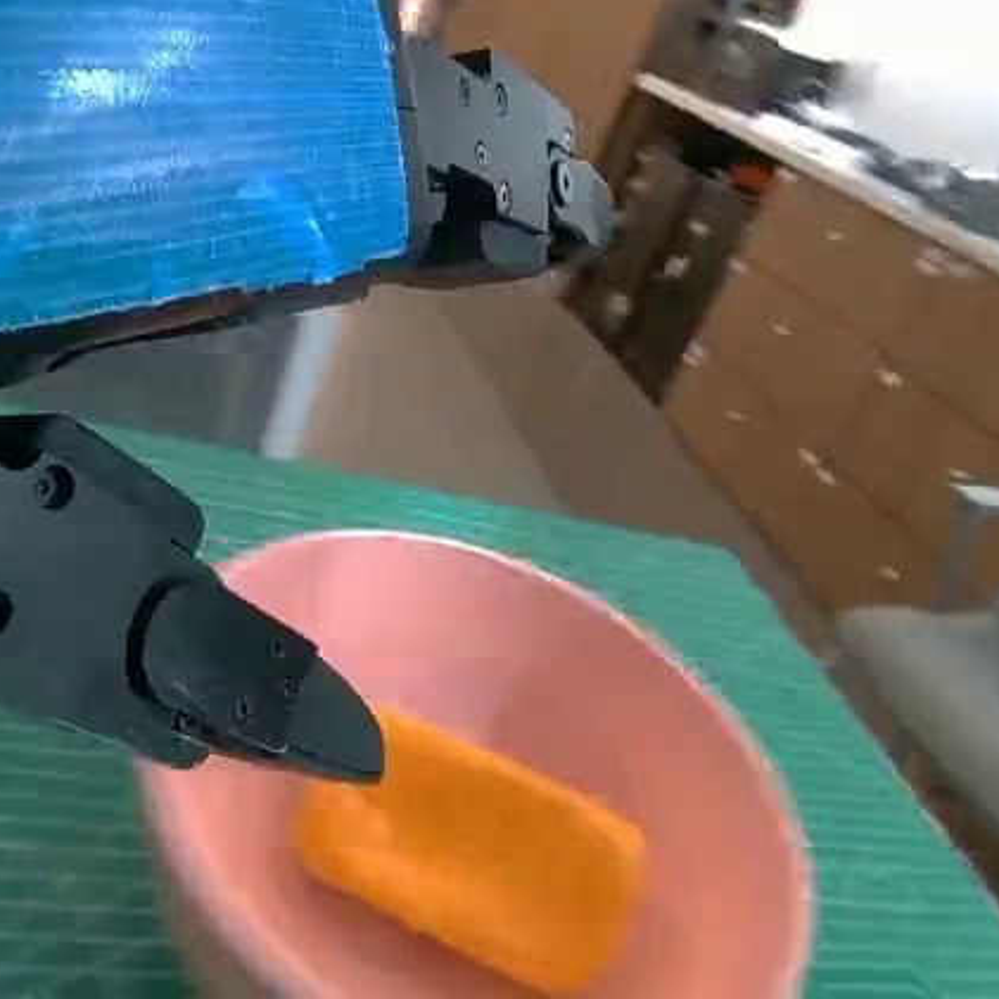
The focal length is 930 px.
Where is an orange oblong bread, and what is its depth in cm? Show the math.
Pixel: (499, 862)
Opposite edges: (429, 936), (516, 762)
Apparent size = √((516 − 429)² + (936 − 762)²) = 195 px
Real size ≈ 5.4 cm
Distance = focal length × real size ÷ apparent size = 930 × 5.4 ÷ 195 = 25.8 cm
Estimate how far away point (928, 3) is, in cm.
236.6
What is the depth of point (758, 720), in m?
0.483
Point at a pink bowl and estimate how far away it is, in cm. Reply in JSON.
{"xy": [452, 632], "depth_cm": 36.0}
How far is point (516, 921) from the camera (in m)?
0.262
